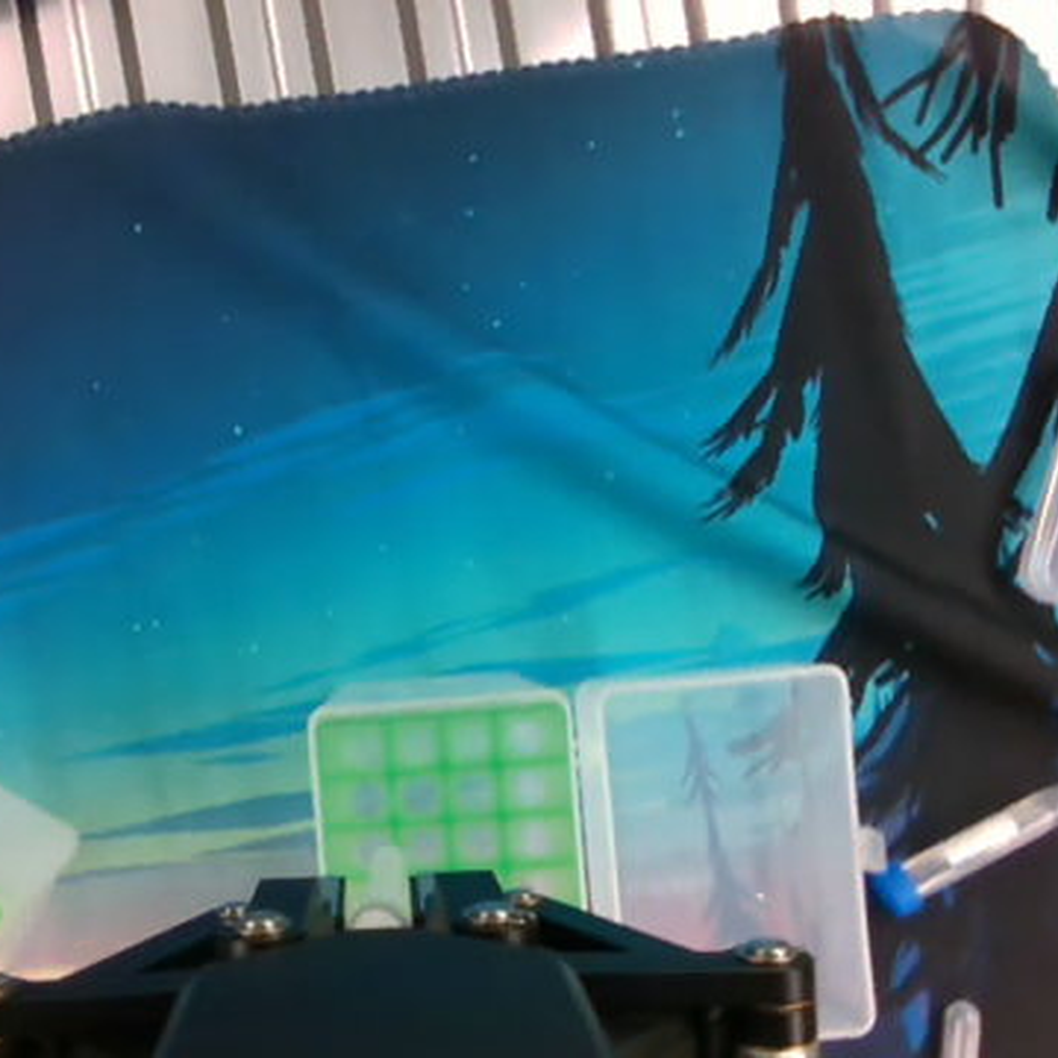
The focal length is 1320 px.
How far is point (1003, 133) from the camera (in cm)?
57.0
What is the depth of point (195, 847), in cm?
56.9
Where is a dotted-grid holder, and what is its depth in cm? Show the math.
Position in the image: (442, 774)
Edge pixels: (317, 810), (576, 800)
Apparent size = sqrt((576 - 317)^2 + (810 - 800)^2) = 259 px
True size ≈ 8.5 cm
Distance = focal length * true size / apparent size = 1320 * 8.5 / 259 = 43.3 cm
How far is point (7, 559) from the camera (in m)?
0.569
